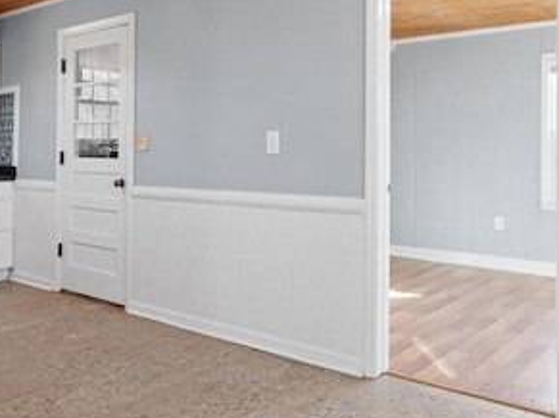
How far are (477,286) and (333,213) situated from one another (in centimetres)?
245

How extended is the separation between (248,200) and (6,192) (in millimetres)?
2666

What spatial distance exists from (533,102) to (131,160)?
3.73 m

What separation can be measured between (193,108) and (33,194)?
78.7 inches

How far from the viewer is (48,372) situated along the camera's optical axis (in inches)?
125

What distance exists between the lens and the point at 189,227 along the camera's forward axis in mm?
3974

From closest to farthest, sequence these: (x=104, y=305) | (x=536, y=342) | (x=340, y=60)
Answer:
(x=340, y=60) < (x=536, y=342) < (x=104, y=305)

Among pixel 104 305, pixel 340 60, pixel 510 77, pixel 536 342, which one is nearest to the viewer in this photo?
pixel 340 60

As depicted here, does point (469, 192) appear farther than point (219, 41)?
Yes

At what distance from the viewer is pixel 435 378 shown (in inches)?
127

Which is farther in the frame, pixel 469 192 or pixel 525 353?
pixel 469 192

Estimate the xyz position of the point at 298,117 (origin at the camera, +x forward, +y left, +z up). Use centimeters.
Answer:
(342, -10, 51)

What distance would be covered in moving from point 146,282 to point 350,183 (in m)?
1.73

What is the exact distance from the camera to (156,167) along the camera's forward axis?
417 centimetres

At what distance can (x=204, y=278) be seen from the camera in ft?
12.8

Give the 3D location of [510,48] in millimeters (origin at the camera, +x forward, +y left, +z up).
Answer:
(5858, -2163, 1524)

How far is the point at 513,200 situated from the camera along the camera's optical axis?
593 centimetres

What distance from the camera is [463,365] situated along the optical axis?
11.2 ft

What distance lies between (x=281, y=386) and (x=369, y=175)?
1.12 m

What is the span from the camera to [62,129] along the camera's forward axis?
4.84 m

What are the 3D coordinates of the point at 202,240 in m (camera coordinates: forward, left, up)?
(3.90, 0.49, -0.19)

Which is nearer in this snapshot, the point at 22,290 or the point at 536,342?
the point at 536,342

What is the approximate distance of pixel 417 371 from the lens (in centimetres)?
333
